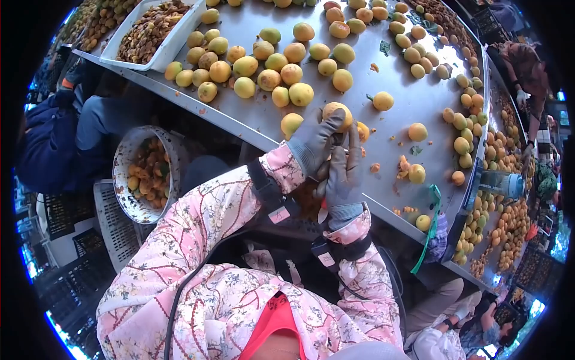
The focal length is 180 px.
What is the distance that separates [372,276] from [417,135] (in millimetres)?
334

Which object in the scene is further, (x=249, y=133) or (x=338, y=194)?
(x=249, y=133)

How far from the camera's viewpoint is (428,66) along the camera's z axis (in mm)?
340

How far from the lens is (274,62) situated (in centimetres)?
32.7

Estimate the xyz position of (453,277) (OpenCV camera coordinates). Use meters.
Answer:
(0.630, 0.380, 0.450)

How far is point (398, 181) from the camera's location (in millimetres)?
407

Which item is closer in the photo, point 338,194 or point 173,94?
point 338,194

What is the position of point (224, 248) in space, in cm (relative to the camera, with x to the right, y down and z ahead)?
(-14.0, 13.1, 32.7)

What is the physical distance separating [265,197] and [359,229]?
5.85 inches

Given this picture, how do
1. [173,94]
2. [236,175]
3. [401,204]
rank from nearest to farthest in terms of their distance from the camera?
1. [236,175]
2. [173,94]
3. [401,204]

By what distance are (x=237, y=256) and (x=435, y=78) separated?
759 mm

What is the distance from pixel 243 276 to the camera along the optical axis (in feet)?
0.846

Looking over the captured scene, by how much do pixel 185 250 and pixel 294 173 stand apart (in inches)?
7.31

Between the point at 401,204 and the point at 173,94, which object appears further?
the point at 401,204

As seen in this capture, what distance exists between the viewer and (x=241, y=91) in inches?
13.04

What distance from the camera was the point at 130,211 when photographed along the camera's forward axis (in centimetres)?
44.3

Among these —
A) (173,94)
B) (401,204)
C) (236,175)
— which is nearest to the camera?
(236,175)

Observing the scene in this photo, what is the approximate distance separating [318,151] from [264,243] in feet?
2.210

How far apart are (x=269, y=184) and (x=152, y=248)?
187 mm

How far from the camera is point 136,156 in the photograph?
0.485 m

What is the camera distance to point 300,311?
218 mm

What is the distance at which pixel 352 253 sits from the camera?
274 mm

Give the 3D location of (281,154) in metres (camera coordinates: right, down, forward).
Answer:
(-0.020, -0.038, 0.258)
